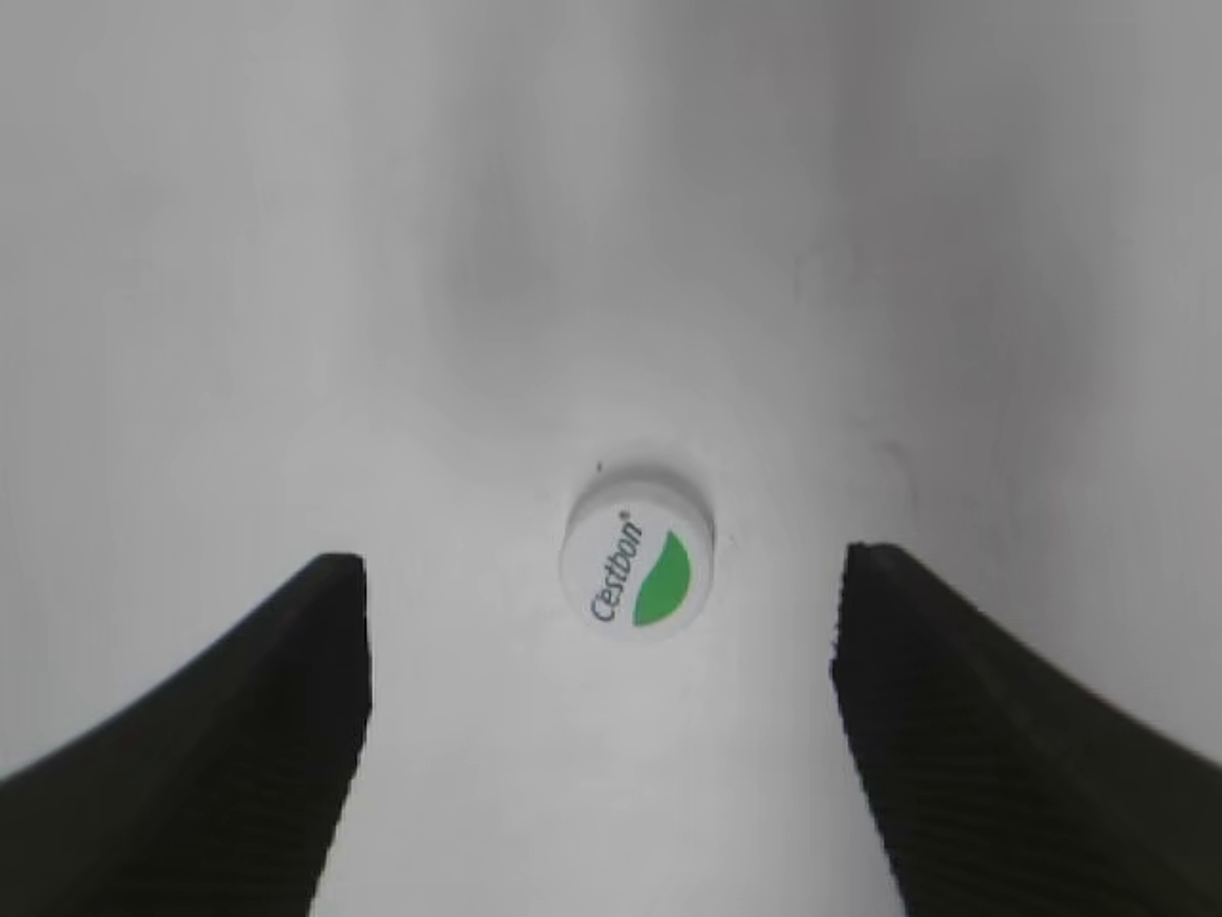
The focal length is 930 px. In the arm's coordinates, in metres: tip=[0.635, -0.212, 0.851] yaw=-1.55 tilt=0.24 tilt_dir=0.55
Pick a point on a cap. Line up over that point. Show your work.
Cap: at (640, 562)
Where the gripper would land: (642, 474)
Error right in the image ≈ 0.000 m
Error up in the image ≈ -0.016 m
Image right, in the arm's axes = (cos(yaw), sin(yaw)) = (cos(-1.55), sin(-1.55)) = (0.021, -1.000)
Image up, in the arm's axes = (-sin(yaw), cos(yaw)) = (1.000, 0.021)
Move = error right · image right + error up · image up = 0.000 · (0.021, -1.000) + (-0.016) · (1.000, 0.021) = (-0.016, 0.000) m
New position = tip + move = (0.635, -0.212) + (-0.016, 0.000) = (0.619, -0.212) m
Distance to move = √((-0.016)² + 0.000²) = 0.016 m
Lined up before the move (within 0.02 m)? 0.016 < 0.02, so yes
